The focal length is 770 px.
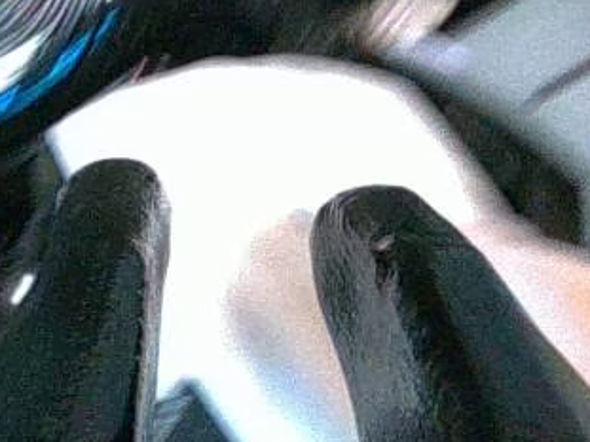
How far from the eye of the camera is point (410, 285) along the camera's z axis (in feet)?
0.248

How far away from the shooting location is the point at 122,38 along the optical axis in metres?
0.686

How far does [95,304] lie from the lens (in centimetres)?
6.6

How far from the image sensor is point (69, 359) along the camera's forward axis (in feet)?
0.199

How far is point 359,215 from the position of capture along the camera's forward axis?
0.300 feet

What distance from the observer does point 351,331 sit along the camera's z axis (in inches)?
3.48

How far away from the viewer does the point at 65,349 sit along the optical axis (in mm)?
61

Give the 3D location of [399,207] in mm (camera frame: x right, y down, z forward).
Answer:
(12, -2, 91)

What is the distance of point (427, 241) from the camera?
81 millimetres

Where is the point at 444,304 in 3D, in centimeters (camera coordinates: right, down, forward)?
(1.3, 0.7, 7.3)

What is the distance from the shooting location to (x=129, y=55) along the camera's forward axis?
2.269 feet

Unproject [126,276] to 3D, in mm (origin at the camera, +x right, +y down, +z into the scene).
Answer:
(-16, 5, 71)
